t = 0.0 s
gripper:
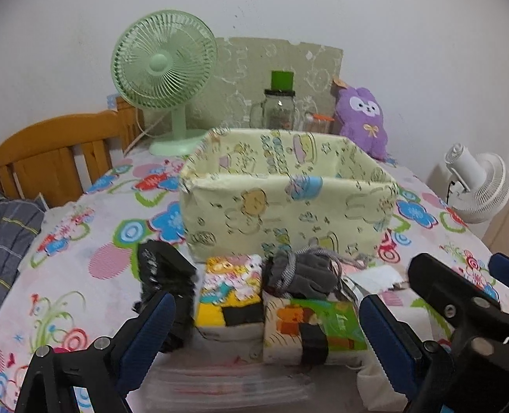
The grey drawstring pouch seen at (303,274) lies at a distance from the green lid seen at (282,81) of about 442 millimeters.
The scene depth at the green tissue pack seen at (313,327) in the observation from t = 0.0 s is 145 millimeters.
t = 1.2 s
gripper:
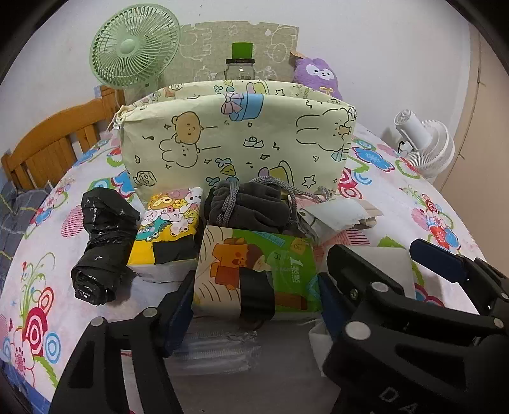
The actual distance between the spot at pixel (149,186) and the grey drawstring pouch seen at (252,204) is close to 89 millimeters.
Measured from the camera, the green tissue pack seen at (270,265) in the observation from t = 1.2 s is 106 millimeters away.
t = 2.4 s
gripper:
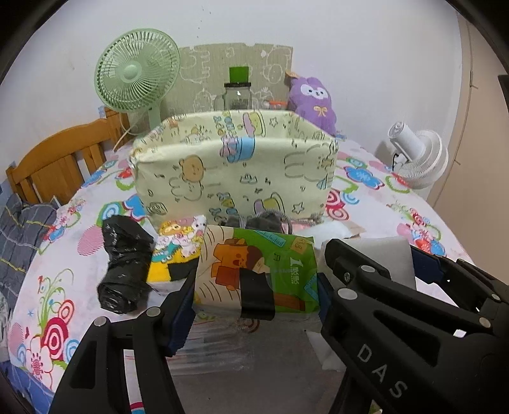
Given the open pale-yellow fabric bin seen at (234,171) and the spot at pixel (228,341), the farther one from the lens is the open pale-yellow fabric bin seen at (234,171).
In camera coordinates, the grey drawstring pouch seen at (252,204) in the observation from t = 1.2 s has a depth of 133 millimeters.
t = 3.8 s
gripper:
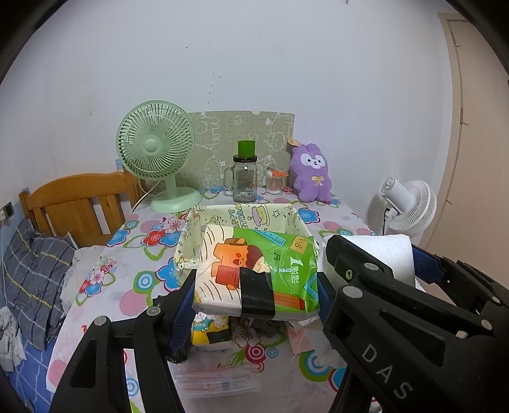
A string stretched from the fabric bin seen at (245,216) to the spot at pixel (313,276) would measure 277 millimeters.
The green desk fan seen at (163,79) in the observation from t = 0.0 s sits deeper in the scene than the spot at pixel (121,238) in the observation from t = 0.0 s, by 117 millimeters.
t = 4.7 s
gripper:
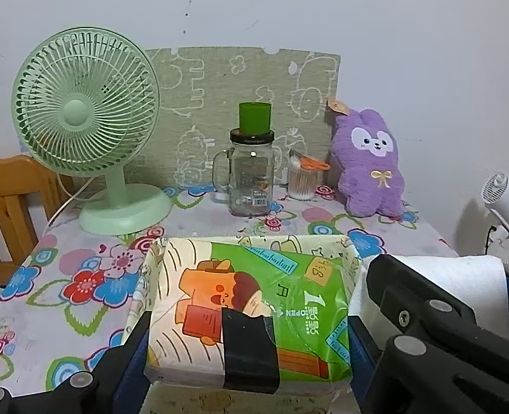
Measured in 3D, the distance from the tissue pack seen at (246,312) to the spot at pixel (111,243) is 417 millimeters.
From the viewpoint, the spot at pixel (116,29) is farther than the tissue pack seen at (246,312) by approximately 393 millimeters.
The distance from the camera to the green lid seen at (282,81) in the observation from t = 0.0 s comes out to 477 millimeters.
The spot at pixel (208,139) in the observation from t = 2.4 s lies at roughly 276 millimeters from the camera.
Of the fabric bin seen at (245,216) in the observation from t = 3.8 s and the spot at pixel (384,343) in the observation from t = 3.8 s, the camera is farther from the fabric bin seen at (245,216) in the observation from t = 3.8 s.
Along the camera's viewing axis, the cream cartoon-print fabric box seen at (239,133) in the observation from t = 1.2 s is 131 millimeters out.
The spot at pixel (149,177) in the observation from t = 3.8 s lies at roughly 459 millimeters from the camera.
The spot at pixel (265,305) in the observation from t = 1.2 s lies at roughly 91 millimeters from the camera.
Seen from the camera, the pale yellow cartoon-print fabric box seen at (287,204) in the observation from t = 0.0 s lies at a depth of 194 millimeters.
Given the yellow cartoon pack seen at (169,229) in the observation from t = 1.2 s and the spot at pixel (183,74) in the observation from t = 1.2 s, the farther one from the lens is the spot at pixel (183,74) in the observation from t = 1.2 s.
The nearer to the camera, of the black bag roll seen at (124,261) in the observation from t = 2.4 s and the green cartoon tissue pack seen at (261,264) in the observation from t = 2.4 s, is the green cartoon tissue pack.
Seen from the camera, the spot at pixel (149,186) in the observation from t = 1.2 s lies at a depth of 146 millimeters.
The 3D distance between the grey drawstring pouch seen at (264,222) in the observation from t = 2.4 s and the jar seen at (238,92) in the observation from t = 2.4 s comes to 414 millimeters.
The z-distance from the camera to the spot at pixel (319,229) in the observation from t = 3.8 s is 474 millimeters.
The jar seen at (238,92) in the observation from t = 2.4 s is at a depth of 416 millimeters.
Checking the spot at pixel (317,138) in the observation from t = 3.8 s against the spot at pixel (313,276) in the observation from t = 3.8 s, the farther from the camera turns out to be the spot at pixel (317,138) in the observation from t = 3.8 s.
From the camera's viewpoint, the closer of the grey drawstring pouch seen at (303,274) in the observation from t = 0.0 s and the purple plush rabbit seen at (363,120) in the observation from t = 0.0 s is the grey drawstring pouch.
